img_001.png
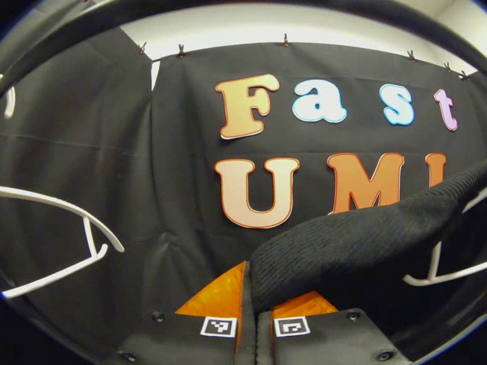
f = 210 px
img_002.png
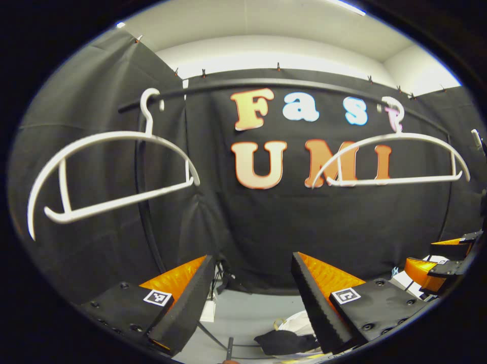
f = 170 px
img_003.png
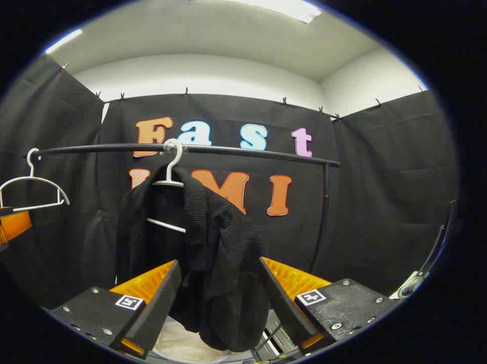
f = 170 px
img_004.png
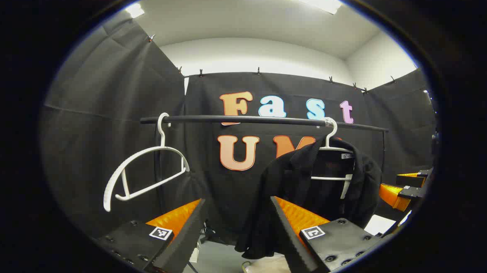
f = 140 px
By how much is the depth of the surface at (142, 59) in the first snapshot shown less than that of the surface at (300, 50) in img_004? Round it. 20 inches
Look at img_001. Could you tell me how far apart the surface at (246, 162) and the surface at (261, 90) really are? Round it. About 14 inches
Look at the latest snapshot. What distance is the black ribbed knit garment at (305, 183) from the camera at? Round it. About 11 inches
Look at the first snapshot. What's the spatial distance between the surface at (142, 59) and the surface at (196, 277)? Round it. About 45 inches
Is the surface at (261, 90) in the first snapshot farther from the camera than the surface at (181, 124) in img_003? No
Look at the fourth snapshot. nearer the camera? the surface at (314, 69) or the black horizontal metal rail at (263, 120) The black horizontal metal rail at (263, 120)
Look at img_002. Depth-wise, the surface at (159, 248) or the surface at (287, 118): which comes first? The surface at (159, 248)
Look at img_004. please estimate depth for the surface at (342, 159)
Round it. About 11 inches
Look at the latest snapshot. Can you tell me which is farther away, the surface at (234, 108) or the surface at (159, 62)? The surface at (234, 108)
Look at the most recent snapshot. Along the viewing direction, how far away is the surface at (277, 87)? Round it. About 42 inches
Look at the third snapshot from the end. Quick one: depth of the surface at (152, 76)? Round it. About 22 inches
